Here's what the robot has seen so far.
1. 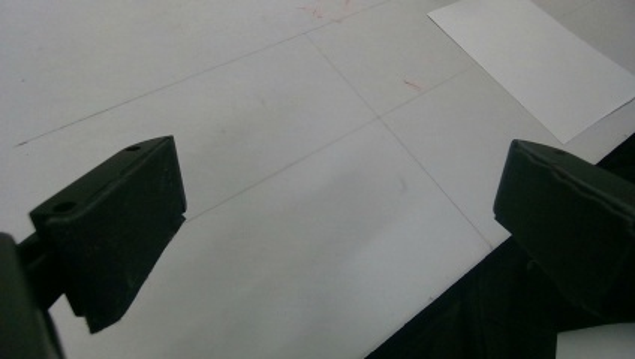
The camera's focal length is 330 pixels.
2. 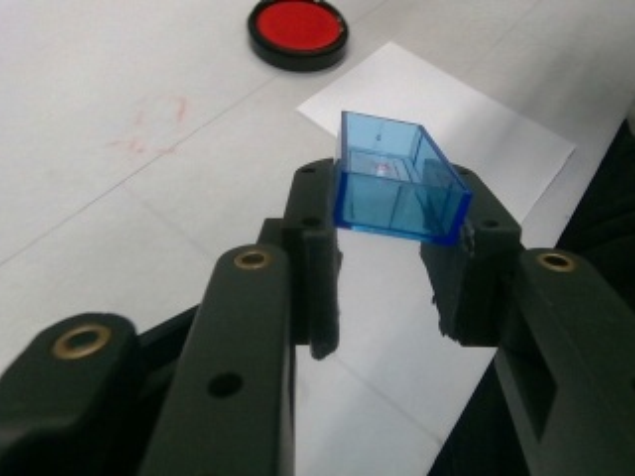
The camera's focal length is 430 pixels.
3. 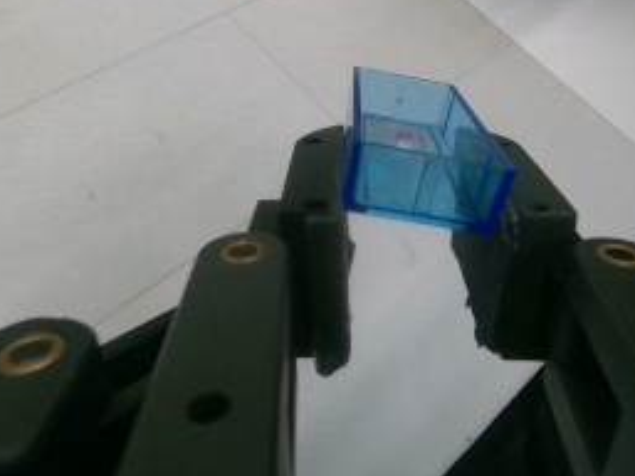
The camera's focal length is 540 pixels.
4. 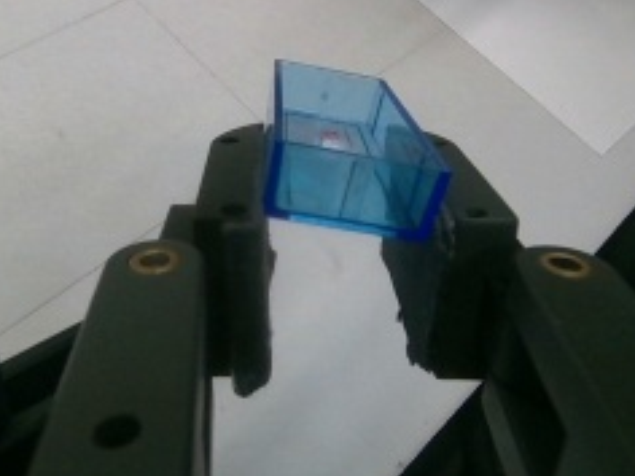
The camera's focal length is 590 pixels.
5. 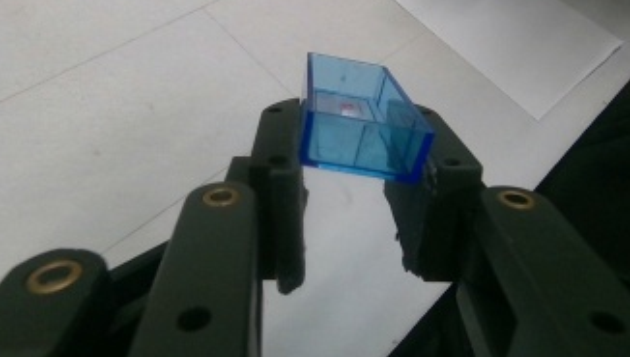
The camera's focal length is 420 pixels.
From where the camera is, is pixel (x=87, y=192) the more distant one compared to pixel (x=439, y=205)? yes
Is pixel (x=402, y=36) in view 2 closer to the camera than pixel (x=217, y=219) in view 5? no
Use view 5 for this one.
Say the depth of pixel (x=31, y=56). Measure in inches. approximately 8.2 inches
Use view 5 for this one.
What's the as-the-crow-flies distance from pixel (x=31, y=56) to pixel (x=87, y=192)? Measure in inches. approximately 3.3 inches
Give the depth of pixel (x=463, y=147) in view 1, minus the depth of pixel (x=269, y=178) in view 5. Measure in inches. 5.3 inches
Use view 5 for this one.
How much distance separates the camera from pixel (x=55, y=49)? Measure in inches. approximately 8.4 inches
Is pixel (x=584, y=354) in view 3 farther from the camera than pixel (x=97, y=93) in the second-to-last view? no
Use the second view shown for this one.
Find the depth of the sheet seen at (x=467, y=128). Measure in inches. approximately 10.7 inches
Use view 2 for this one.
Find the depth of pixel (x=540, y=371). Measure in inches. approximately 3.0 inches
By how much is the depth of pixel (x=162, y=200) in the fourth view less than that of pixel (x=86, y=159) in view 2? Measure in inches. 1.6 inches
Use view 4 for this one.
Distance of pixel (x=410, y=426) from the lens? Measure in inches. approximately 7.1 inches
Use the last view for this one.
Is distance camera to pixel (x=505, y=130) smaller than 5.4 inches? no
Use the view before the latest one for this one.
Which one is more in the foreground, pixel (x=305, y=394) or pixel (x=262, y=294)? pixel (x=262, y=294)
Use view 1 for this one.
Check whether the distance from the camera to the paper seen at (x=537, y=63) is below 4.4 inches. no
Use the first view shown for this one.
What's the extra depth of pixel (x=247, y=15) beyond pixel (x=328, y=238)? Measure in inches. approximately 2.8 inches
